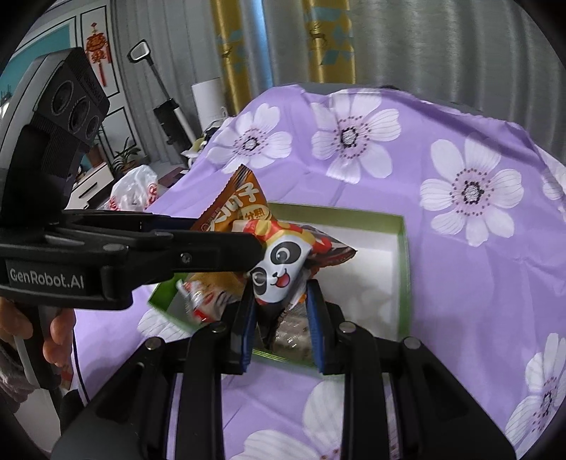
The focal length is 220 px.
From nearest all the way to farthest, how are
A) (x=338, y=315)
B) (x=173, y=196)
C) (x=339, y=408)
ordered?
(x=338, y=315)
(x=339, y=408)
(x=173, y=196)

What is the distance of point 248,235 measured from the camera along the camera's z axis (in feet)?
0.322

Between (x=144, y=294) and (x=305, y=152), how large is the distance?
48.3 cm

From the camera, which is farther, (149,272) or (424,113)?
(424,113)

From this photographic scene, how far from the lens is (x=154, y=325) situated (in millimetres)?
251

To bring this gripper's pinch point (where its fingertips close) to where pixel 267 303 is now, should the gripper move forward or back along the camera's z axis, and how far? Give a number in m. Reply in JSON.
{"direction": "back", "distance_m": 0.028}

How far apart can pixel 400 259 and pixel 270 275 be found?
0.643ft

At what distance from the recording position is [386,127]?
0.387 m

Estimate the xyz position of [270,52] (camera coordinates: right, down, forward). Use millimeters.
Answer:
(-64, -808, 739)

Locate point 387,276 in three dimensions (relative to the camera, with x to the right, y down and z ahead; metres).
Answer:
(0.140, 0.062, 0.268)

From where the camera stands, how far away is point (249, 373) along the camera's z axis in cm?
20.2

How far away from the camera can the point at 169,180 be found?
1.443 metres

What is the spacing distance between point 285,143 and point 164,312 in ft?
1.634

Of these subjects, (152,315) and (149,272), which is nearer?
(149,272)

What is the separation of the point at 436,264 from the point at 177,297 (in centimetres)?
37.0

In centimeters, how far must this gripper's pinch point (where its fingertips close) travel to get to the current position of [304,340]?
10.4

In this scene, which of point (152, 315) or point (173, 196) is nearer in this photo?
point (152, 315)

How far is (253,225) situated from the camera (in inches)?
4.39

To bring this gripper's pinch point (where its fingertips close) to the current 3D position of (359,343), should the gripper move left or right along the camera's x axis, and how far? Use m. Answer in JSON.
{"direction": "right", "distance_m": 0.025}

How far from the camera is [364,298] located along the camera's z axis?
253 millimetres

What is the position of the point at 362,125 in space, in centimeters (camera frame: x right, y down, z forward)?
(17.1, -23.1, 41.6)

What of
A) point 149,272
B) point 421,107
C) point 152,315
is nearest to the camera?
point 149,272

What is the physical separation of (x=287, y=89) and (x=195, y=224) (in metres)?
0.573

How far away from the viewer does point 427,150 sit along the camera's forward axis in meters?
0.349

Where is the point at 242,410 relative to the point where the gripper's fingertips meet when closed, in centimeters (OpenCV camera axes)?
(-4.6, 15.4, 3.9)

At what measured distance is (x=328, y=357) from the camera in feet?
0.217

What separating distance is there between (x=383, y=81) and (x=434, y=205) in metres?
0.602
